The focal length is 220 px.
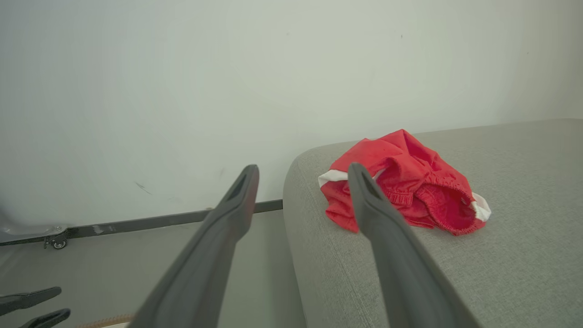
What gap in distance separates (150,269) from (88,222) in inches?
14.03

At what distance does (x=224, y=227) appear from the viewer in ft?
0.249

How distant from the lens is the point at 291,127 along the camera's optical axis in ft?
2.530

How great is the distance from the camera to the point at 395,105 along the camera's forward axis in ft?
2.603

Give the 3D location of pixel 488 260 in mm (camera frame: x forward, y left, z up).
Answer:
(253, -231, -113)

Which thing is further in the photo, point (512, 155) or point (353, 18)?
point (353, 18)

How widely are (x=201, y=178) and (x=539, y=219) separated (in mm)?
838

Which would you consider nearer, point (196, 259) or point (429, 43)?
point (196, 259)

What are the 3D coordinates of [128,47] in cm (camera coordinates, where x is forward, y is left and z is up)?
(58.6, 43.2, 31.0)

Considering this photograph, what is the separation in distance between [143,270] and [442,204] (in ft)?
2.699

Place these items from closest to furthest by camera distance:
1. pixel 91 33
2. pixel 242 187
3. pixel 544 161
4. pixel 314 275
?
pixel 242 187 → pixel 314 275 → pixel 544 161 → pixel 91 33

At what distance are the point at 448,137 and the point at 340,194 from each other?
39.7 cm

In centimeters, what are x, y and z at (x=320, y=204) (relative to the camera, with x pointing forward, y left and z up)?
(39.6, -5.4, -7.3)

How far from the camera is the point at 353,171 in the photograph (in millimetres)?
101

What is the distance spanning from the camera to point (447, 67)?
0.753 meters

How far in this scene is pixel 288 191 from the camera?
543 mm

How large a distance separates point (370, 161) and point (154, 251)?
2.597ft

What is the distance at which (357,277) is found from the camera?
0.905ft

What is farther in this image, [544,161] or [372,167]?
[544,161]

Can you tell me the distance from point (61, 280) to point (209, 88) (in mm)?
756

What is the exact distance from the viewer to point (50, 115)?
0.629m

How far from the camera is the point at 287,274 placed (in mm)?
665

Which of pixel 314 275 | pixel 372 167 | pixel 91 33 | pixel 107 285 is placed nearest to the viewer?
pixel 372 167
